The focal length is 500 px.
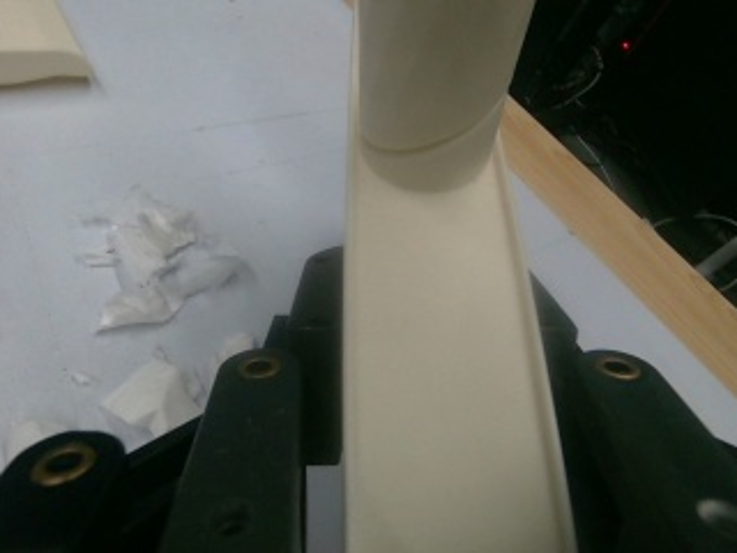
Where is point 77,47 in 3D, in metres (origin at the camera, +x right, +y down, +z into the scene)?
(-0.133, -0.105, 0.228)

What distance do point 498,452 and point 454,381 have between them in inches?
0.46

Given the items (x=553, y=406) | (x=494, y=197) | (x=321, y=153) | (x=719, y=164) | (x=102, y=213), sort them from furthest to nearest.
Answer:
1. (x=719, y=164)
2. (x=321, y=153)
3. (x=102, y=213)
4. (x=494, y=197)
5. (x=553, y=406)

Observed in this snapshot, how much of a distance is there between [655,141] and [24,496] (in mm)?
1731

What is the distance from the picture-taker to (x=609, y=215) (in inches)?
12.39

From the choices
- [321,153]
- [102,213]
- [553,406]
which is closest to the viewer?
[553,406]

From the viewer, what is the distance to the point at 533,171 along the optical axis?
31.5 centimetres

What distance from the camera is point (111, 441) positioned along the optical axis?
0.209ft

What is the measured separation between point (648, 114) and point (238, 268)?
1.645 m

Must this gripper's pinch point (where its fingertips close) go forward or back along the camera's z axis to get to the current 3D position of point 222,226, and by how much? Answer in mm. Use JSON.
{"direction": "forward", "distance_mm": 83}

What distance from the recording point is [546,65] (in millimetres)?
1489

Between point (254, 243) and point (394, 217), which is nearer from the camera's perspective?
point (394, 217)

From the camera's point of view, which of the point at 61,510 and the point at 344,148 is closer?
the point at 61,510

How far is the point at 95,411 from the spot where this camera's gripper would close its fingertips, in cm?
9.6

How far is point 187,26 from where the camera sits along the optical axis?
0.890 ft

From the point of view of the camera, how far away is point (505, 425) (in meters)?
0.069

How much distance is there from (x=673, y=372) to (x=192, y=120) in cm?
24.3

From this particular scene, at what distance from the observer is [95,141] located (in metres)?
0.202

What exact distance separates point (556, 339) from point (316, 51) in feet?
0.870

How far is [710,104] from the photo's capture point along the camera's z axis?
132.7cm

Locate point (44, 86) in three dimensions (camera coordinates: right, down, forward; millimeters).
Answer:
(-138, -81, 212)

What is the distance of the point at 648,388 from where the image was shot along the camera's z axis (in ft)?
0.223

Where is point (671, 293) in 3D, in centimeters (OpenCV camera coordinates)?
(17.3, 1.0, 28.4)

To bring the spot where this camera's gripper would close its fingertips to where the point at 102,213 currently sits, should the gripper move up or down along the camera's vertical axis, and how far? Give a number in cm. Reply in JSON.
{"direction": "up", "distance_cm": 3.0}

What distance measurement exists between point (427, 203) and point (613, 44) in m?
1.758

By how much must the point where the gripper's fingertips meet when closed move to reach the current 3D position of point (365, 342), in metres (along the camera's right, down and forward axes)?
(-0.010, 0.004, -0.034)
